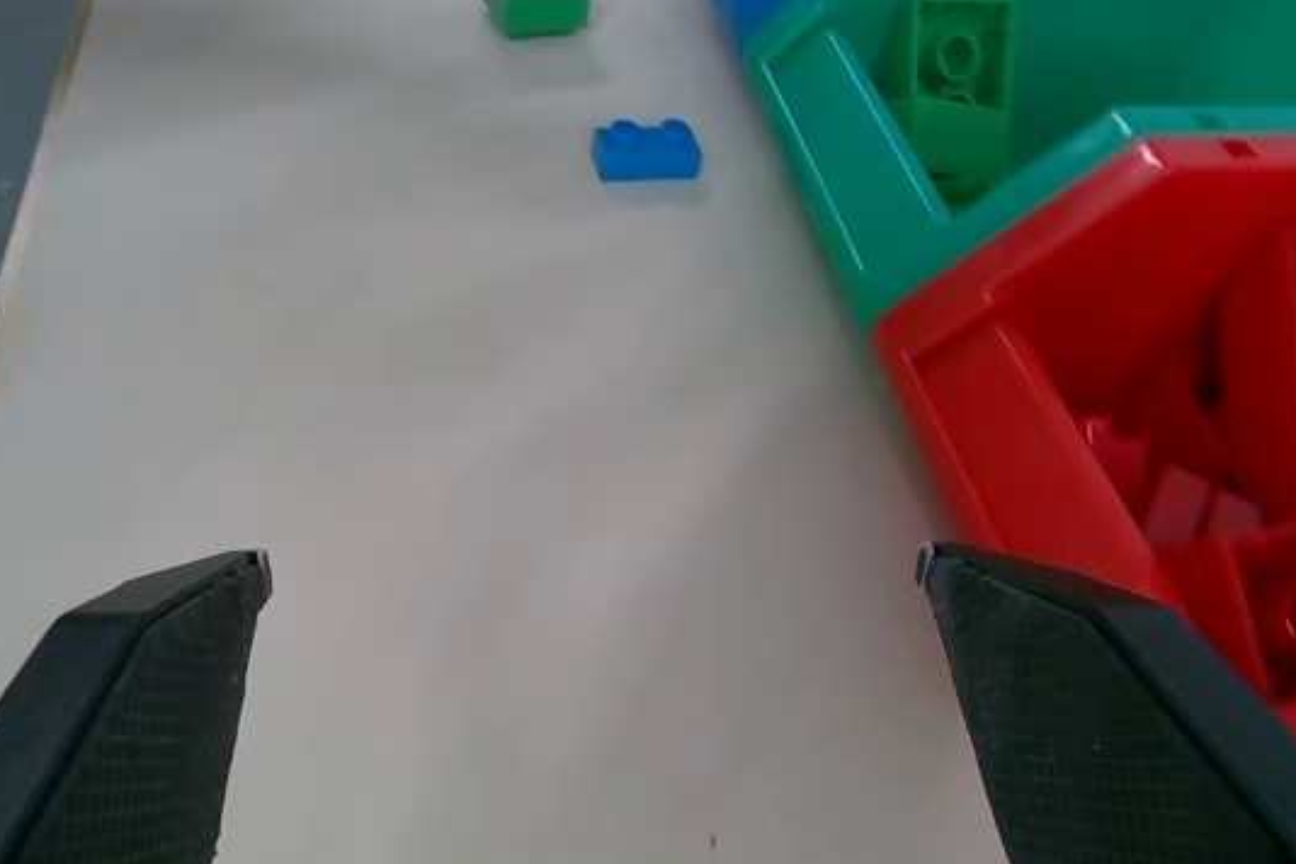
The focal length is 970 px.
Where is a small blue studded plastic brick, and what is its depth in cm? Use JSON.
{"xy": [629, 151], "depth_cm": 29.2}
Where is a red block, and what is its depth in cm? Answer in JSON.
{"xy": [1282, 314], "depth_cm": 19.7}
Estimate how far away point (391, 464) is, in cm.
22.7
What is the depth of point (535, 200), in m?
0.293
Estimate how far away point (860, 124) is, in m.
0.253
